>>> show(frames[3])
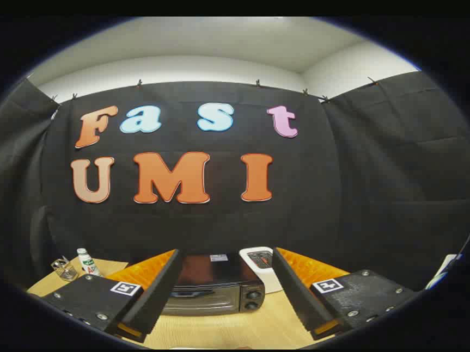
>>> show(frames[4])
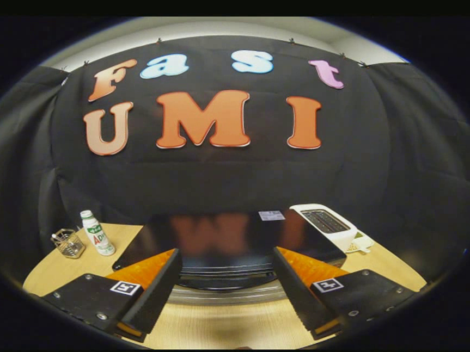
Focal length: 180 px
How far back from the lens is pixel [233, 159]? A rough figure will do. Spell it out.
seventy-eight centimetres

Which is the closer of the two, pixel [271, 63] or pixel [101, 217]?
pixel [271, 63]

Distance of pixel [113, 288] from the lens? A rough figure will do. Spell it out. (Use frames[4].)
six centimetres

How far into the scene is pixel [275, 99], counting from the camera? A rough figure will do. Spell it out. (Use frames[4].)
seventy-three centimetres

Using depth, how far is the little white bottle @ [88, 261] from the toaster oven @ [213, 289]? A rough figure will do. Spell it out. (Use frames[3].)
fifty-two centimetres

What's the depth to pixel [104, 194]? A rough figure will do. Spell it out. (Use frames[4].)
eighty centimetres

